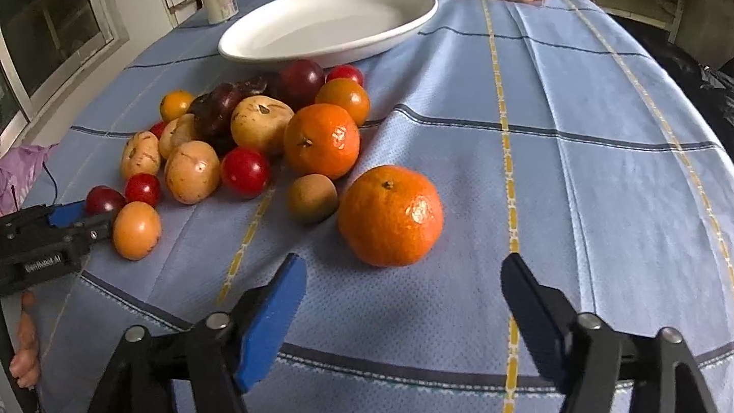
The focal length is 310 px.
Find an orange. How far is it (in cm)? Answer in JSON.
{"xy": [391, 213], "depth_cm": 12.9}
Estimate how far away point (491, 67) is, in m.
0.274
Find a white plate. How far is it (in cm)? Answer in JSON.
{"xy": [332, 25], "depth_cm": 36.1}
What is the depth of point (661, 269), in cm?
12.9
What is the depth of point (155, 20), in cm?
105.2
